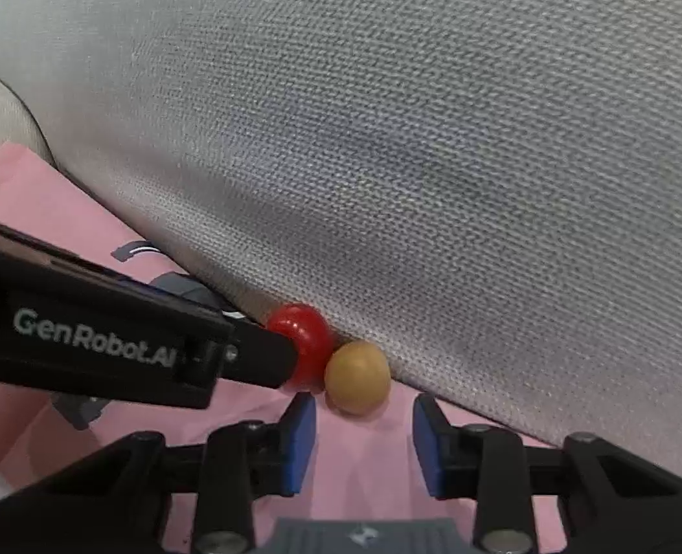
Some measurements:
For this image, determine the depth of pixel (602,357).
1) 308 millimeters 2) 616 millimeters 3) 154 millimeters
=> 3
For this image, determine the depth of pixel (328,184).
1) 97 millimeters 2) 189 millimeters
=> 2
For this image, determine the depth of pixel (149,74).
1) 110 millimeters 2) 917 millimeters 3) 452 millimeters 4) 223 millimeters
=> 4
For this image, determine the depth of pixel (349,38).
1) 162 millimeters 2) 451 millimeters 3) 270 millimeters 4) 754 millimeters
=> 1
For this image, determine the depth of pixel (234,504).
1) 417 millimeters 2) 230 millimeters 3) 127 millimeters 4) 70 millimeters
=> 4
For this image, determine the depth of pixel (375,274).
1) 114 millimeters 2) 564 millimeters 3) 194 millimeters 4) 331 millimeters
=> 3
